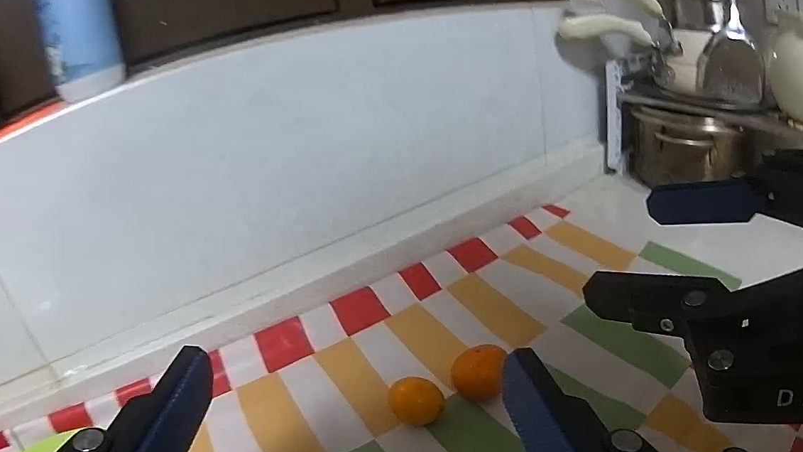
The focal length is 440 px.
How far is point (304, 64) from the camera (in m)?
0.332
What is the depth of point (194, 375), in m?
0.102
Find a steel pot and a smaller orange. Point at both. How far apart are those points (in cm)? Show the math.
Steel pot: at (674, 146), depth ≈ 42.9 cm
Smaller orange: at (414, 399), depth ≈ 26.3 cm
Difference across the image ≈ 41.8 cm
Depth difference = 42.9 - 26.3 = 16.6 cm
Distance = √(difference across the image² + depth difference²) = √(41.8² + 16.6²) = 45.0 cm
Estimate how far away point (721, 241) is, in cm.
35.9
